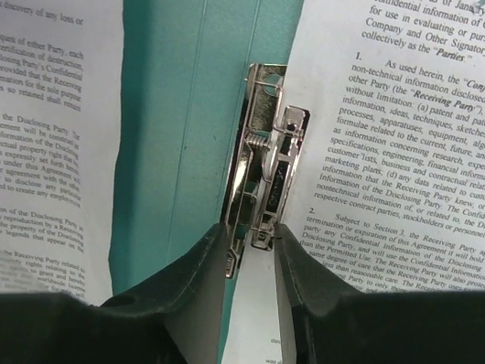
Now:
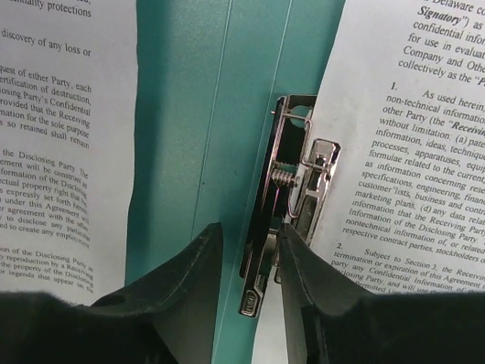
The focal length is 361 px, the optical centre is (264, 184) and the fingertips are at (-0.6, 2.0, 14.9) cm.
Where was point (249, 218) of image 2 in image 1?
[226, 182]
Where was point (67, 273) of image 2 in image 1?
[59, 234]
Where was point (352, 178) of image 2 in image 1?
[322, 144]
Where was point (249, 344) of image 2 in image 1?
[227, 303]
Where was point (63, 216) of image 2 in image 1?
[57, 178]
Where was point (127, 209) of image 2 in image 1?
[114, 169]
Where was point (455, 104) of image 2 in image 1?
[415, 73]
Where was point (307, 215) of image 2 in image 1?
[279, 179]
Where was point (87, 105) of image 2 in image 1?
[79, 71]
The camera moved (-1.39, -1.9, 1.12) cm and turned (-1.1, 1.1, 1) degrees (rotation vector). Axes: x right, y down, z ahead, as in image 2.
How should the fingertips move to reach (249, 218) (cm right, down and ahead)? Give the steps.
Match in image 1: (226, 182)
Lens distortion: small
Without the rotation = (226, 182) rotated by (1.1, -1.1, -1) degrees = (219, 176)
Shift in y = 176 - 218 = -42 px
Pixels from centre = 176 - 184 = -8 px
Depth = (focal length * move down - pixels from centre * move ahead) / shift = (361 * (-1.9) - (-8) * 1.12) / (-42) = (-685.9 - (-8.96)) / (-42) = -676.94 / (-42) = 16.1 cm
Right of the camera = (x - centre x) * depth / focal length = (249 - 264) * 16.1 / 361 = -0.7 cm
Down from the camera = (y - centre y) * depth / focal length = (218 - 184) * 16.1 / 361 = 1.5 cm
Offset = (right, down, depth) - fingertips = (-0.7, 1.5, 16.1) - (-0.6, 2.0, 14.9) = (-0.1, -0.5, 1.2) cm
Between the fingers? maybe
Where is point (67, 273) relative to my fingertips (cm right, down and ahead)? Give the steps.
Match in image 1: (59, 234)
Lens distortion: small
Without the rotation = (59, 234) rotated by (1.1, -1.1, -1) degrees = (51, 231)
Shift in y = 231 - 273 = -42 px
Pixels from centre = 231 - 184 = 47 px
Depth = (focal length * move down - pixels from centre * move ahead) / shift = (361 * (-1.9) - 47 * 1.12) / (-42) = (-685.9 - 52.64) / (-42) = -738.54 / (-42) = 17.6 cm
Right of the camera = (x - centre x) * depth / focal length = (67 - 264) * 17.6 / 361 = -9.6 cm
Down from the camera = (y - centre y) * depth / focal length = (273 - 184) * 17.6 / 361 = 4.3 cm
Offset = (right, down, depth) - fingertips = (-9.6, 4.3, 17.6) - (-0.6, 2.0, 14.9) = (-9.0, 2.3, 2.7) cm
Between the fingers? no
